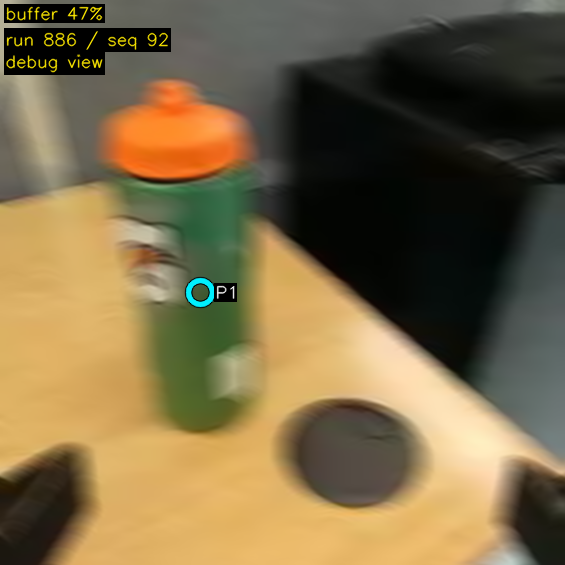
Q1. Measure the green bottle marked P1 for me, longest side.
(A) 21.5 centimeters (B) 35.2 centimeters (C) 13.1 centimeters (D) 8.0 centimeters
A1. A

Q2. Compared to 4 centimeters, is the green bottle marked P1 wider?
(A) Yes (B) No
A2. A

